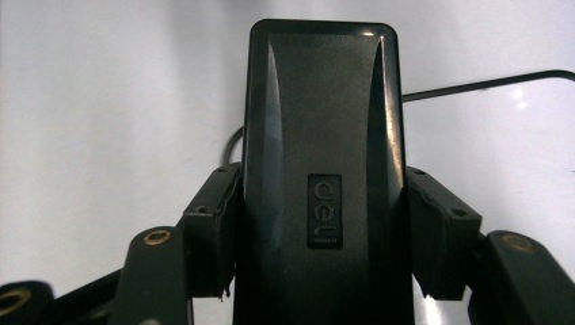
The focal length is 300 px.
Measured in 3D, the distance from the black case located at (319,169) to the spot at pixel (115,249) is 3.5 inches.
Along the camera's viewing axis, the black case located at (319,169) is 3.1 inches out.
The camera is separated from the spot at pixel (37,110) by 4.9 inches.
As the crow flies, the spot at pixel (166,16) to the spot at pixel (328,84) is 3.8 inches.
